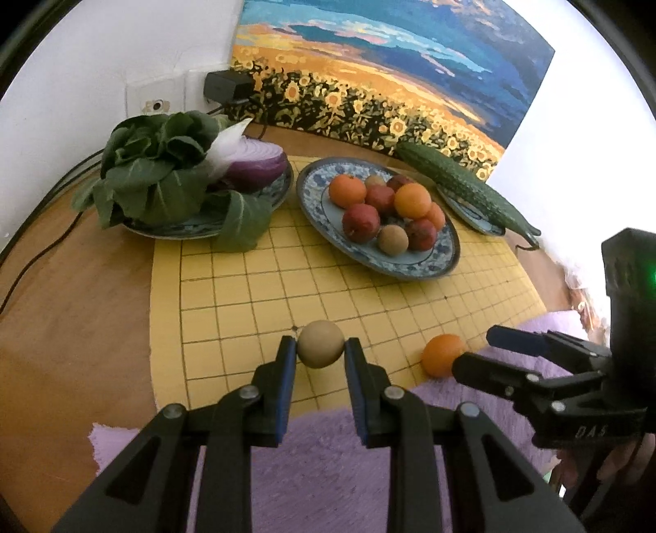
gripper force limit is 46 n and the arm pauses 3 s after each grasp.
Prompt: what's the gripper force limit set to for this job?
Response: 46 n

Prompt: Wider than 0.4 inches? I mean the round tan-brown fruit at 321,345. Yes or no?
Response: Yes.

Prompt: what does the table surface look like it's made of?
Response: wood or wood laminate

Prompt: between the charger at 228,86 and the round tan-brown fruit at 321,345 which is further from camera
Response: The charger.

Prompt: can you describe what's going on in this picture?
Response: black gripper jaws are around a small round tan object over a gridded mat, with plates of fruit and vegetables and a painting behind.

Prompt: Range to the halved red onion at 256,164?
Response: 6.5 inches.

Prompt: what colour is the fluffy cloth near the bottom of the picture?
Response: the fluffy cloth is light purple.

